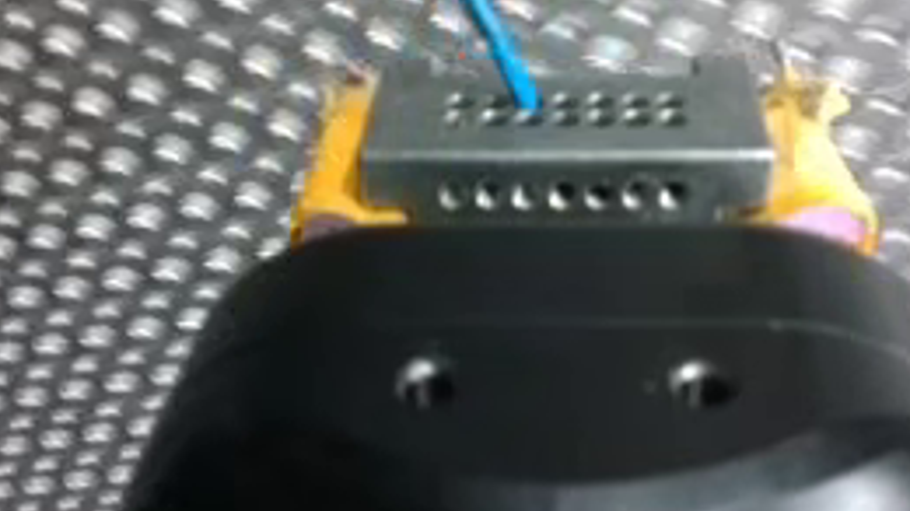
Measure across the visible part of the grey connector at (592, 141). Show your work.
True size ≈ 4.6 cm
Endpoints: (361, 145), (764, 139)
Apparent size = √((764 − 361)² + (145 − 139)²) = 403 px
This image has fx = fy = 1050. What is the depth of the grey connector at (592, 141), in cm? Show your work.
Distance from the camera = focal length × true size ÷ apparent size = 1050 × 4.6 ÷ 403 = 12.0 cm
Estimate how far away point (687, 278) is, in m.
0.089
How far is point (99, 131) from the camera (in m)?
0.334
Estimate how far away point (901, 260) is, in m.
0.307
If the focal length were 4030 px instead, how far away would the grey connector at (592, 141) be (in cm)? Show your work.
Distance from the camera = focal length × true size ÷ apparent size = 4030 × 4.6 ÷ 403 = 46.0 cm
